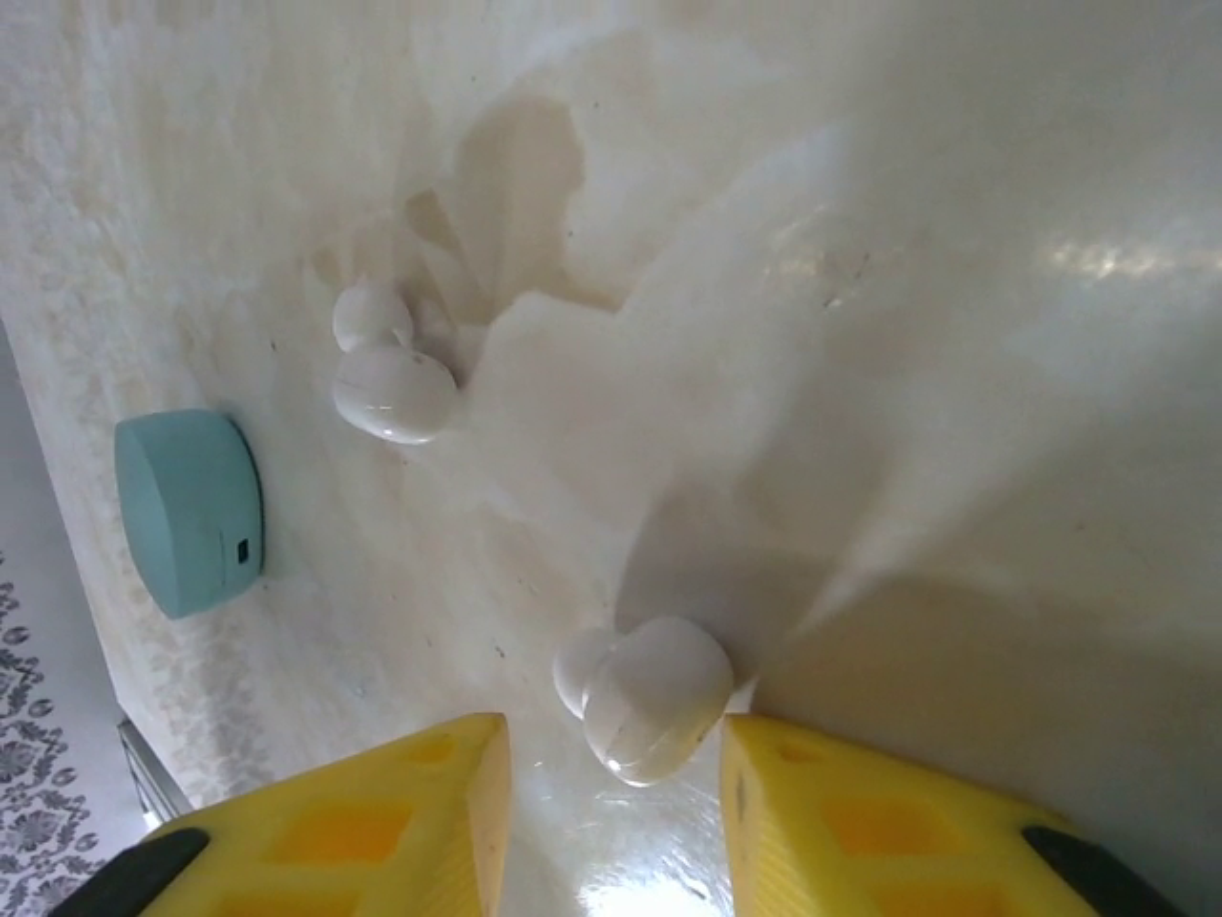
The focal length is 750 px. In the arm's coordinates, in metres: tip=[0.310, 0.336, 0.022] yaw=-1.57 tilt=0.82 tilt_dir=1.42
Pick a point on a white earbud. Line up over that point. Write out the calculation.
White earbud: at (659, 698)
Where the gripper would land: (616, 750)
Gap right in the image ≈ 0.007 m
Gap up in the image ≈ 0.011 m
Image right, in the arm's axes = (cos(yaw), sin(yaw)) = (cos(-1.57), sin(-1.57)) = (0.001, -1.000)
Image up, in the arm's axes = (-sin(yaw), cos(yaw)) = (1.000, 0.001)
Move = gap right * image right + gap up * image up = 0.007 * (0.001, -1.000) + 0.011 * (1.000, 0.001) = (0.011, -0.007) m
Goal = tip + move = (0.310, 0.336) + (0.011, -0.007) = (0.321, 0.329) m
Distance to move = sqrt(0.011^2 + (-0.007)^2) = 0.013 m
Lined up to begin with (within 0.02 m)? 0.013 < 0.02, so yes
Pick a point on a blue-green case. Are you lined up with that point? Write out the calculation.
Blue-green case: at (193, 512)
Where the gripper would land: (616, 750)
Gap right in the image ≈ -0.136 m
Gap up in the image ≈ -0.007 m (measured in the arm's xy plane; from this camera angle, the point appears above the landing spot)
Image right, in the arm's axes = (cos(yaw), sin(yaw)) = (cos(-1.57), sin(-1.57)) = (0.001, -1.000)
Image up, in the arm's axes = (-sin(yaw), cos(yaw)) = (1.000, 0.001)
Move = gap right * image right + gap up * image up = -0.136 * (0.001, -1.000) + (-0.007) * (1.000, 0.001) = (-0.007, 0.136) m
Goal = tip + move = (0.310, 0.336) + (-0.007, 0.136) = (0.303, 0.472) m
Distance to move = sqrt((-0.007)^2 + 0.136^2) = 0.136 m
Lined up (within 0.02 m)? 0.136 >= 0.02, so no
